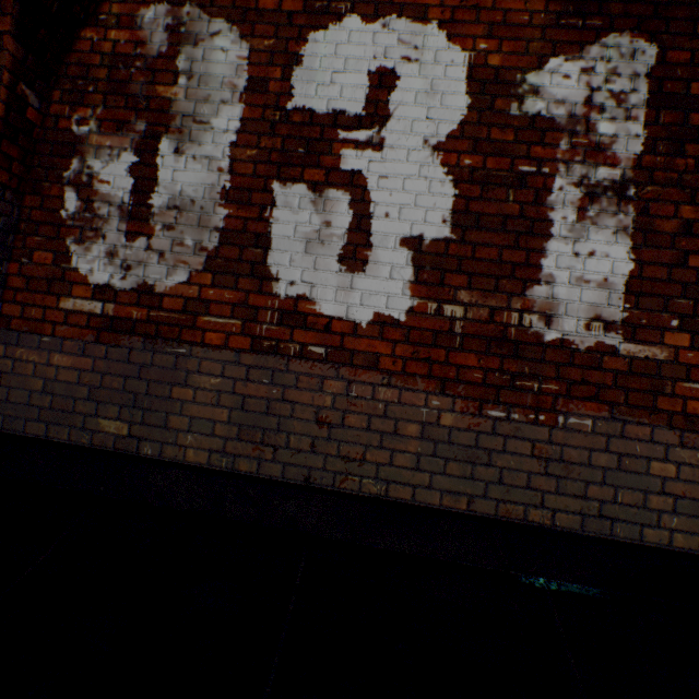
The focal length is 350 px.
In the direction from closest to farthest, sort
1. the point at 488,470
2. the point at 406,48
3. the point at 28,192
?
the point at 488,470 < the point at 406,48 < the point at 28,192

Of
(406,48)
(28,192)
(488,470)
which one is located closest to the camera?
(488,470)

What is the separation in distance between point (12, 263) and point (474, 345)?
3.04m

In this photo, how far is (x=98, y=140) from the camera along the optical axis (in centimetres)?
232

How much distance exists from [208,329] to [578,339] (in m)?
2.22

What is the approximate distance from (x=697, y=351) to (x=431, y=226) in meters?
1.65

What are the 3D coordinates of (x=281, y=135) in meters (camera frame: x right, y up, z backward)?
(-0.43, 1.36, -2.22)

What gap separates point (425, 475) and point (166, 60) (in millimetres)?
3136

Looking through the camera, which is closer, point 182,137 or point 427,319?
point 427,319

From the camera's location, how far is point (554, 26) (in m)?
2.12

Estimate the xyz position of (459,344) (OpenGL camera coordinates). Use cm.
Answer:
(65, 3, -207)

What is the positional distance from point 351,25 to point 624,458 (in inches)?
122

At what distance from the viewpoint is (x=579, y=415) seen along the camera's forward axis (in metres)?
2.00

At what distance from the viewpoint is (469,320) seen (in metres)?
2.07

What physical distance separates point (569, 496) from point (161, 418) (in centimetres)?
247

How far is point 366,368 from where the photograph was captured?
2.11 metres

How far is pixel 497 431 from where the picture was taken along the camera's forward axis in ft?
6.66

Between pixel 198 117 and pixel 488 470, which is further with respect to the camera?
pixel 198 117

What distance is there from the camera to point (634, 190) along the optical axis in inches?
80.2

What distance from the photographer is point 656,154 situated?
2.04m

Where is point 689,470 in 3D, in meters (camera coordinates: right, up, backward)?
(1.89, -0.67, -1.94)

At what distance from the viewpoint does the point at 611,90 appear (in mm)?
2076

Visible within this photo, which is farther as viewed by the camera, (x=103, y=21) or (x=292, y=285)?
(x=103, y=21)
